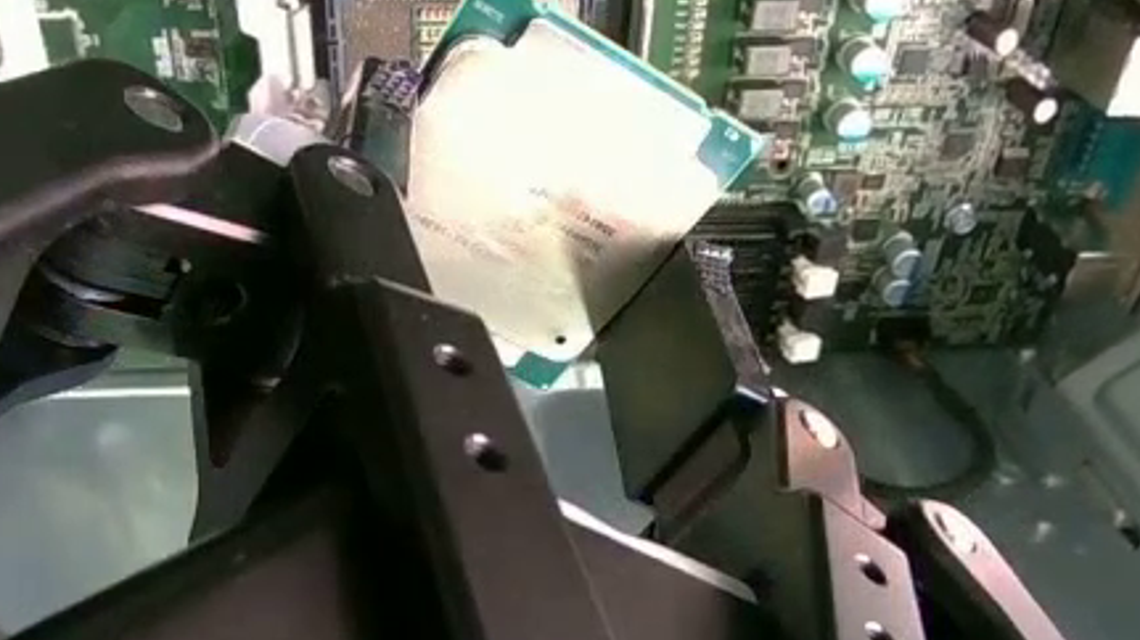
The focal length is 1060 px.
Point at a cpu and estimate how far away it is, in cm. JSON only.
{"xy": [554, 175], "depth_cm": 14.8}
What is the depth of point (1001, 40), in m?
0.23
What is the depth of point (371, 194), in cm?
11.6
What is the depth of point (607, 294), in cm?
16.1
